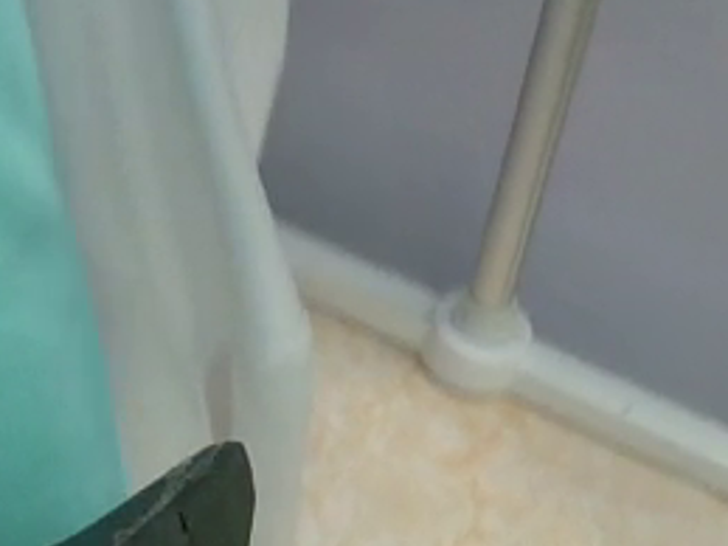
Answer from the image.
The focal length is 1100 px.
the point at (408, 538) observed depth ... 510mm
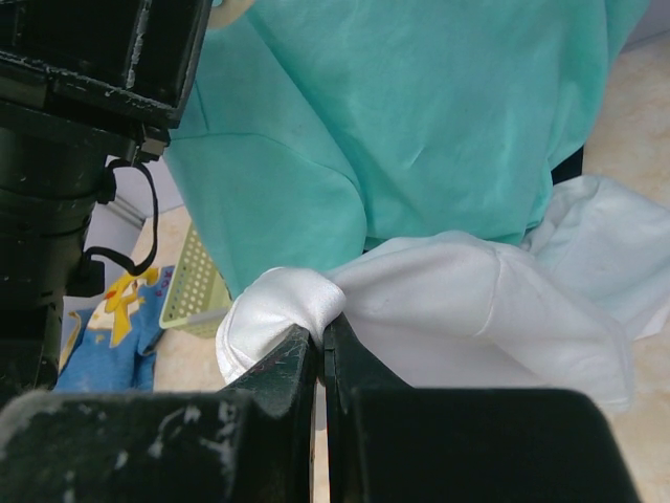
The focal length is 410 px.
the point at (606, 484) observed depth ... 30mm
